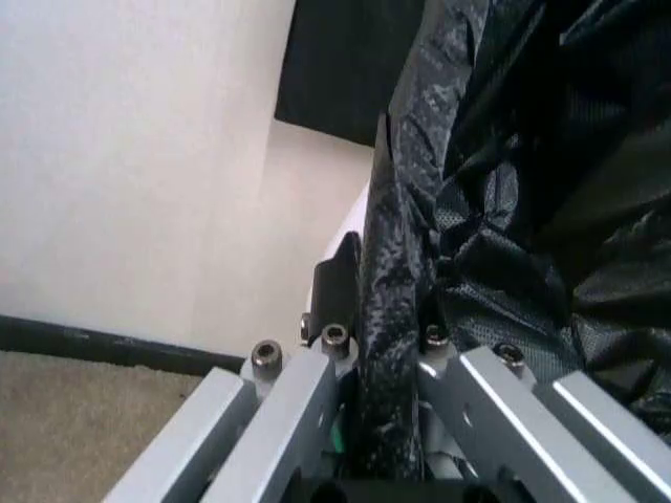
<question>Is it point [154, 216] or point [320, 81] that's closer to the camera? Tell me briefly.</question>
<answer>Of point [154, 216] and point [320, 81], the lower depth value goes to point [320, 81].</answer>
<question>Tell me the distance from the viewpoint to point [191, 149]. I need it in centimetres. A rough figure will do. Tell me briefly.</question>
<answer>Relative to the camera, point [191, 149] sits at a depth of 38 centimeters.</answer>
<question>Is the distance from the camera to point [261, 27] greater than the distance to point [147, 419]? Reply YES or NO.</question>
<answer>NO.</answer>
<question>How much farther than point [375, 335] is point [166, 303] from the camera (centimetres)? A rough figure will do. Tell me briefly.</question>
<answer>The depth gap between point [375, 335] and the farther point [166, 303] is 41 centimeters.</answer>
